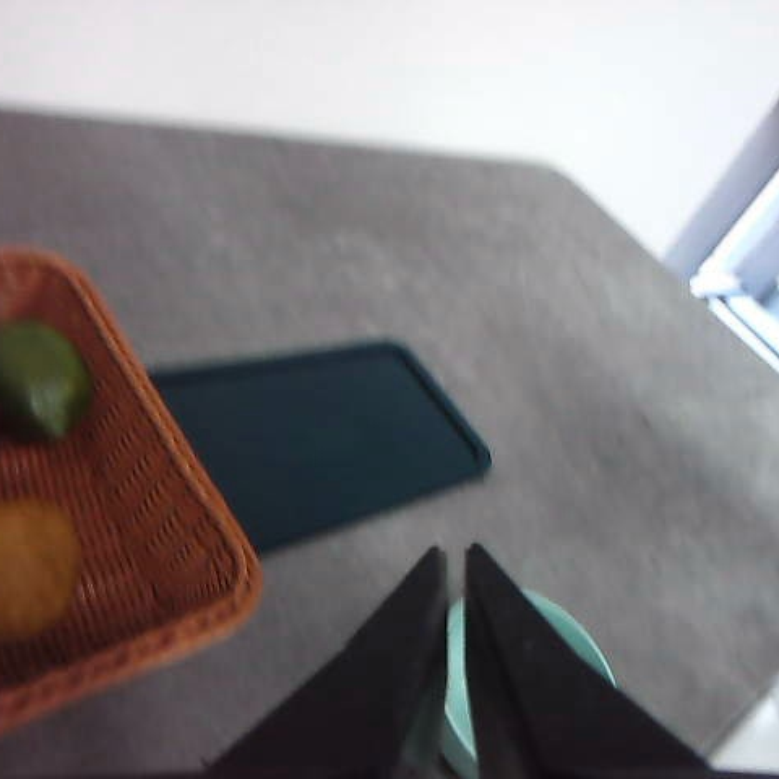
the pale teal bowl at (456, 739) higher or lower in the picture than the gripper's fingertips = lower
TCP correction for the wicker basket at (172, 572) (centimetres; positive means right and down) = -15.5, 16.2
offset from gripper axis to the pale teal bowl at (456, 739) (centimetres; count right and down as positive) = -0.1, 23.2
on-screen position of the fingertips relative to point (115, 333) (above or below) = below
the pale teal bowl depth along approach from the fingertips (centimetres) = 19.0
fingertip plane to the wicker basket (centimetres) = 23.6
